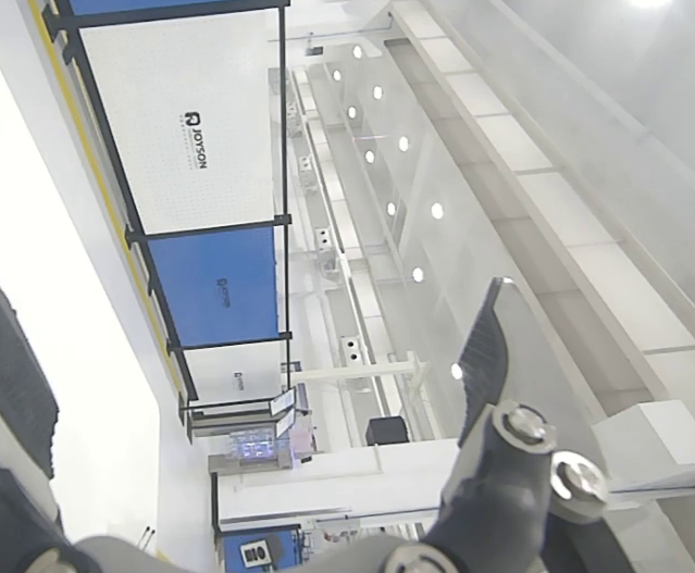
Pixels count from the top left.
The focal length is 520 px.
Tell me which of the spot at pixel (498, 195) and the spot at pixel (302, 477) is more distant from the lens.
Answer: spot at pixel (498, 195)
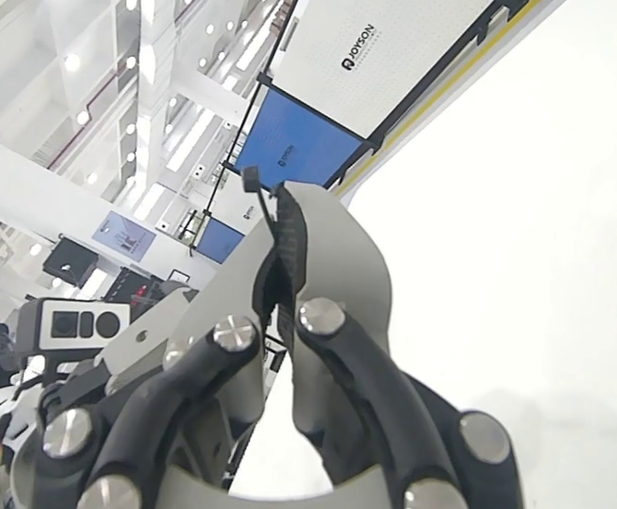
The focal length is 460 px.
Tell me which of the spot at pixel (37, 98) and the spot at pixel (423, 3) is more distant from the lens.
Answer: spot at pixel (37, 98)
